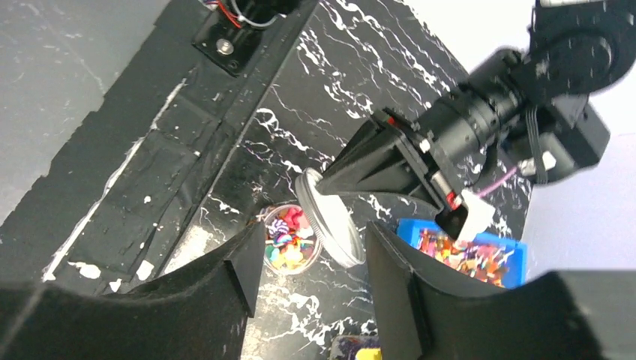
line length the spot at pixel (318, 246) to the candies at (287, 241): 4.1 centimetres
the spot at pixel (220, 129) depth value: 41.8 centimetres
estimated depth of the candies at (287, 241): 40.9 centimetres
the spot at pixel (616, 124) vs the spot at pixel (88, 179) closest: The spot at pixel (88, 179)
straight-line distance the spot at pixel (220, 129) to the spot at pixel (88, 179): 15.5 centimetres
the spot at pixel (334, 131) or the spot at pixel (318, 246) farther away: The spot at pixel (334, 131)
depth of the spot at pixel (287, 294): 44.9 centimetres
